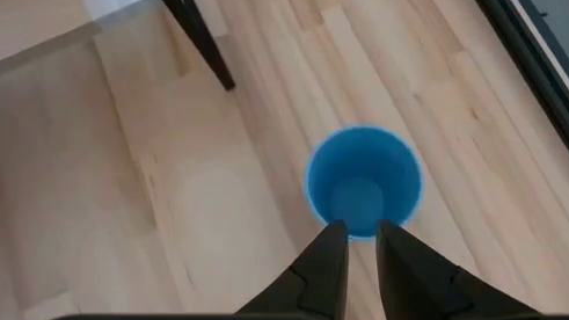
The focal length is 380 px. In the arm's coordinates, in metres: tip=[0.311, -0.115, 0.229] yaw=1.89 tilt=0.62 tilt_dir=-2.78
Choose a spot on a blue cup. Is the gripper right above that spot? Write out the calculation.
Blue cup: at (363, 175)
Spot straight below the gripper: (351, 259)
Offset right in the picture ≈ 0.012 m
Offset up in the picture ≈ 0.076 m
Picture right, in the arm's axes = (cos(yaw), sin(yaw)) = (cos(1.89), sin(1.89)) = (-0.314, 0.949)
Picture up, in the arm's axes = (-sin(yaw), cos(yaw)) = (-0.949, -0.314)
Move = offset right × picture right + offset up × picture up = 0.012 × (-0.314, 0.949) + 0.076 × (-0.949, -0.314) = (-0.076, -0.012) m
Goal = tip + move = (0.311, -0.115) + (-0.076, -0.012) = (0.235, -0.127) m
Distance to move = √((-0.076)² + (-0.012)²) = 0.077 m
Lined up (within 0.02 m)? 0.077 ≥ 0.02, so no
